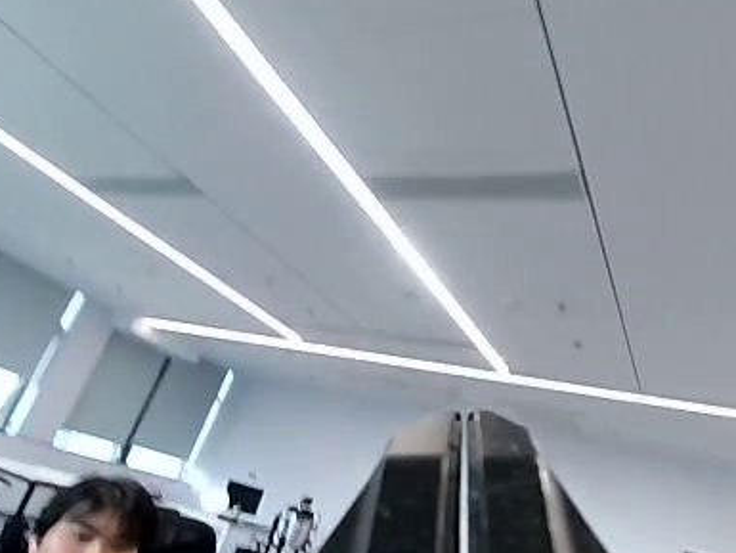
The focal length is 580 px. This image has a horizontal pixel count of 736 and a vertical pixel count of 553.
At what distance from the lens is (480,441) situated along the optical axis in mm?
72

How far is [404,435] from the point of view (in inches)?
3.00

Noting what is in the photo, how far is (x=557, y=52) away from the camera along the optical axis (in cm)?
180.3

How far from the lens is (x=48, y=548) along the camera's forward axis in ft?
3.347
